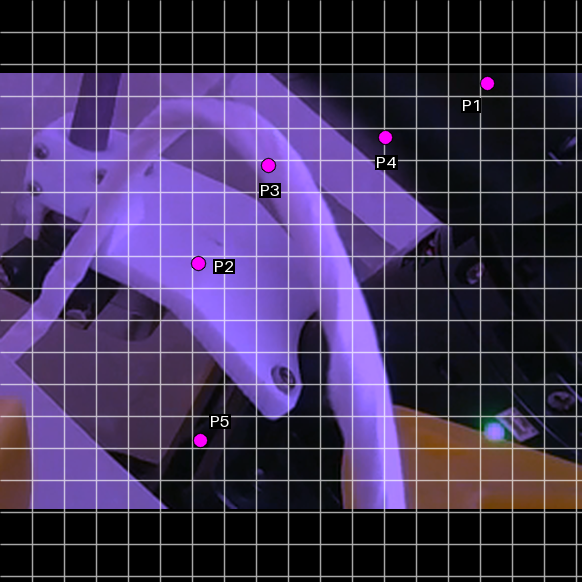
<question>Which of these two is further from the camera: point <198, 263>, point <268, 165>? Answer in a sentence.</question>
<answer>When point <198, 263> and point <268, 165> are compared by camera distance, the farther is point <198, 263>.</answer>
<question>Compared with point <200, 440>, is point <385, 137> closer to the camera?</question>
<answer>yes</answer>
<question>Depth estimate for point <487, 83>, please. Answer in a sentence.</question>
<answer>Point <487, 83> is at a depth of 0.11m.</answer>
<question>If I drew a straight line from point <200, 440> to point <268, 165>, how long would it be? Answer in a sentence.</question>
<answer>A straight line from point <200, 440> to point <268, 165> would be 0.11m long.</answer>
